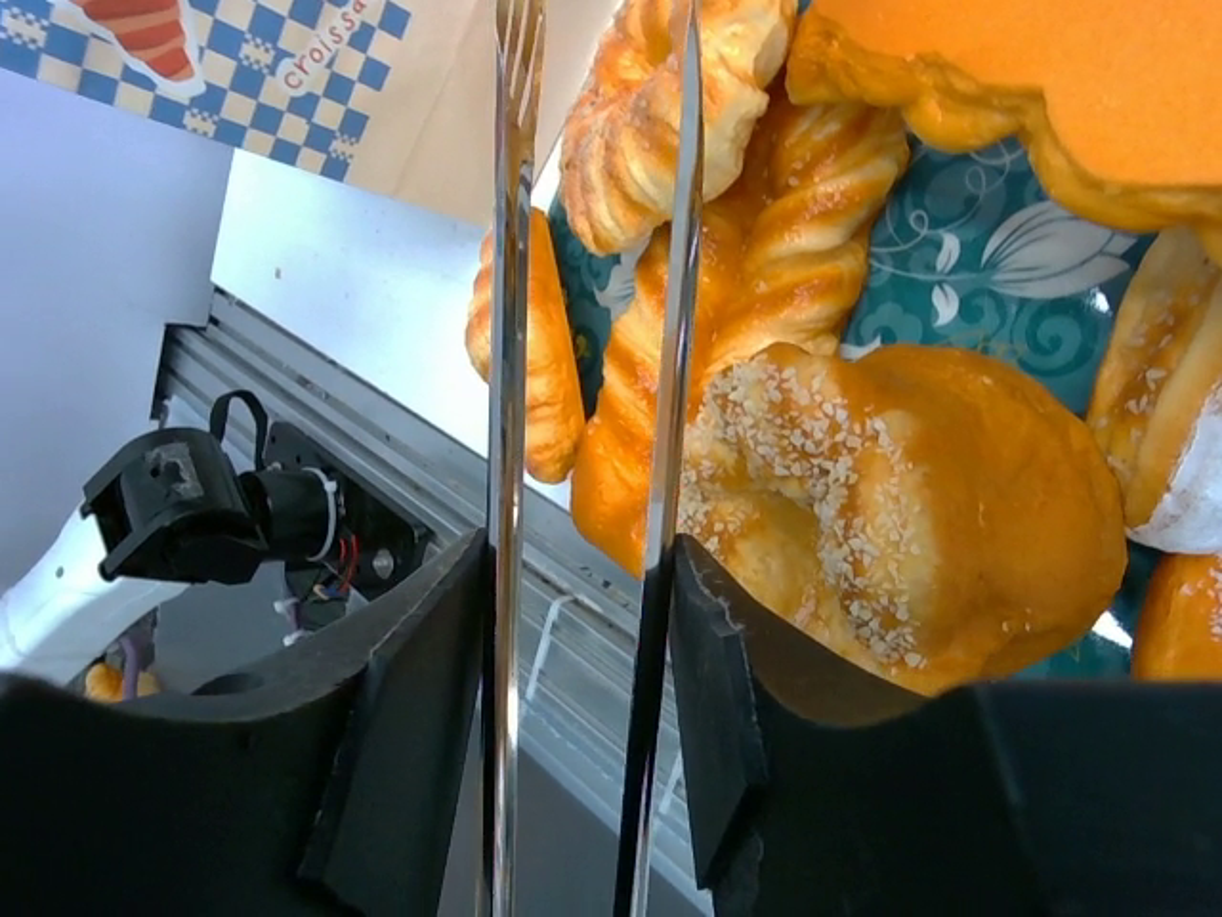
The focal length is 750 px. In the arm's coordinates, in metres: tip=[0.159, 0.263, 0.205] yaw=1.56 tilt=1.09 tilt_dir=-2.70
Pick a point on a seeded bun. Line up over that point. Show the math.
Seeded bun: at (896, 516)
Going straight down, the gripper lands at: (898, 527)
Offset right in the picture: about 0.038 m
Offset up in the picture: about 0.006 m
Picture right, in the arm's axes = (cos(yaw), sin(yaw)) = (cos(1.56), sin(1.56)) = (0.011, 1.000)
Picture up, in the arm's axes = (-sin(yaw), cos(yaw)) = (-1.000, 0.011)
Move = offset right * picture right + offset up * picture up = 0.038 * (0.011, 1.000) + 0.006 * (-1.000, 0.011) = (-0.006, 0.038) m
Goal = tip + move = (0.159, 0.263) + (-0.006, 0.038) = (0.153, 0.301) m
Distance to move = sqrt((-0.006)^2 + 0.038^2) = 0.038 m
Lined up already (within 0.02 m)? 0.038 >= 0.02, so no
